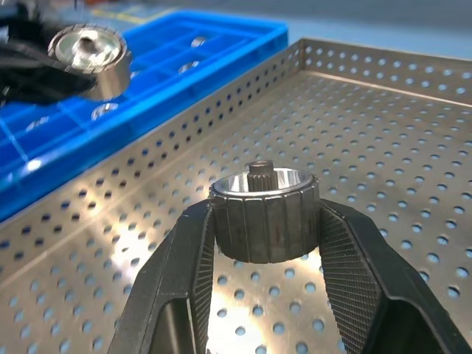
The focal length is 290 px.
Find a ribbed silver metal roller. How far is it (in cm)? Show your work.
Pixel: (266, 224)
Endpoints: (214, 215), (319, 208)
Size in the image = sqrt((319 - 214)**2 + (215 - 208)**2) = 105 px
Real size ~ 3.2 cm
Distance = focal length * real size / size in the image = 290 * 3.2 / 105 = 8.8 cm
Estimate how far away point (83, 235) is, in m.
0.250
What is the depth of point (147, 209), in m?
0.261
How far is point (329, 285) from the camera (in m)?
0.084
